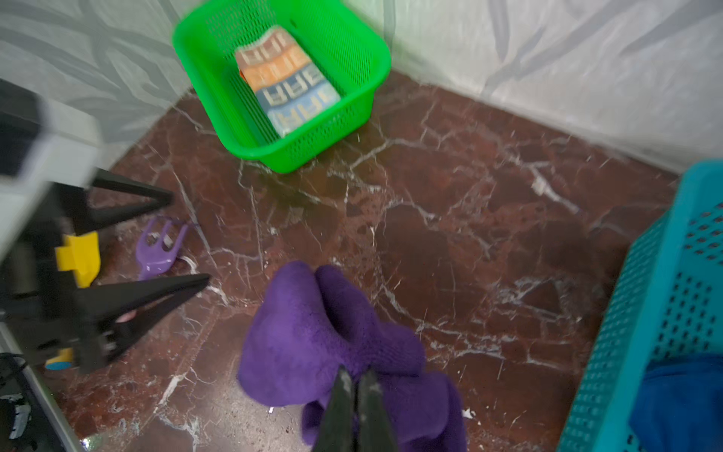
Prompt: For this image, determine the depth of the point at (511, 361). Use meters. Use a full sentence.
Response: The depth of the point at (511, 361) is 0.291 meters.

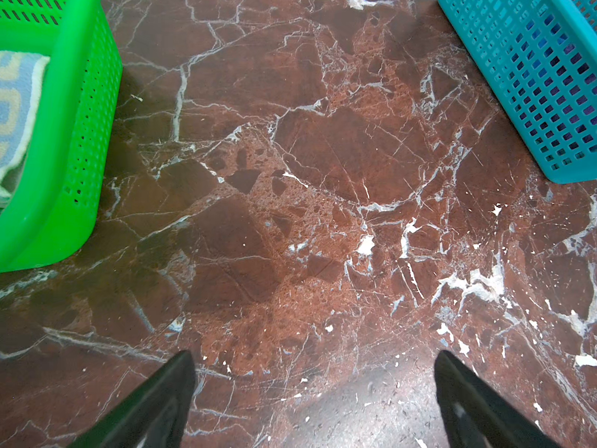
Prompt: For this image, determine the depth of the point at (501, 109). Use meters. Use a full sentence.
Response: The depth of the point at (501, 109) is 0.297 meters.

